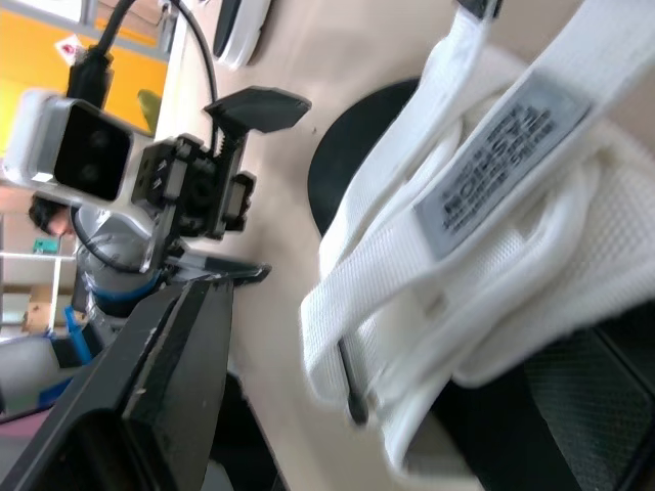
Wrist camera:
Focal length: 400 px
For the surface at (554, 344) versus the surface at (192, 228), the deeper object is the surface at (192, 228).
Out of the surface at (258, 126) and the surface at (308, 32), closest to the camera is the surface at (258, 126).
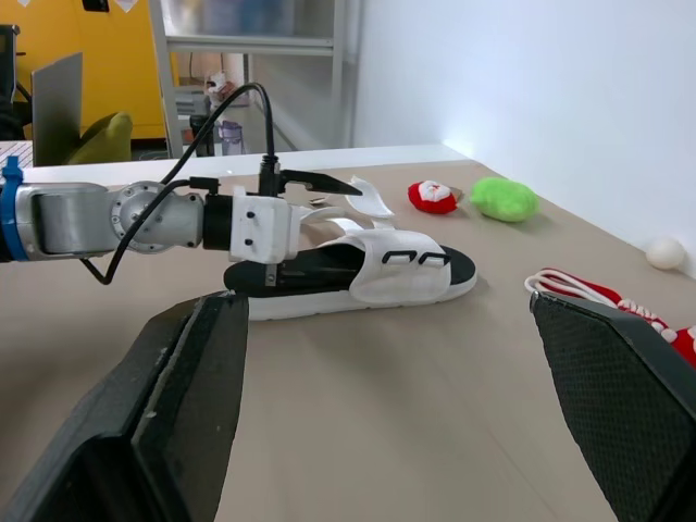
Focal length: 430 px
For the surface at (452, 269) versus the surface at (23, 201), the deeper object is the surface at (452, 269).
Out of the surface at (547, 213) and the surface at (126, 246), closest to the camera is the surface at (126, 246).
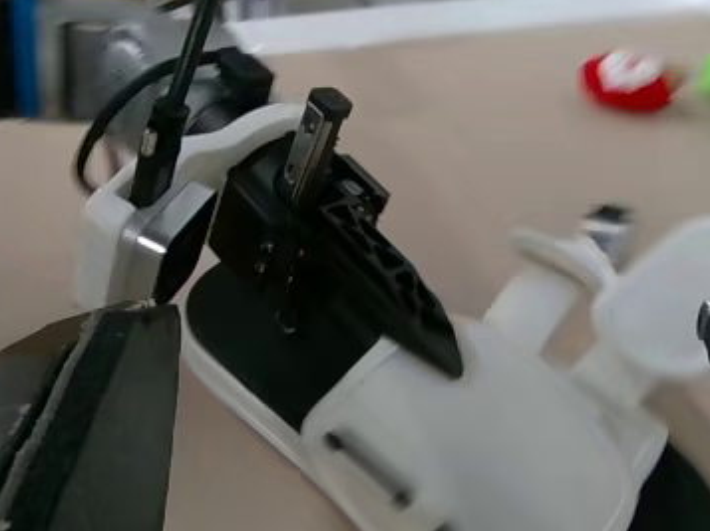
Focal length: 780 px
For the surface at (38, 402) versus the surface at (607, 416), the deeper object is the surface at (607, 416).
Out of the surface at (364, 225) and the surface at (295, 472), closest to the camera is the surface at (364, 225).
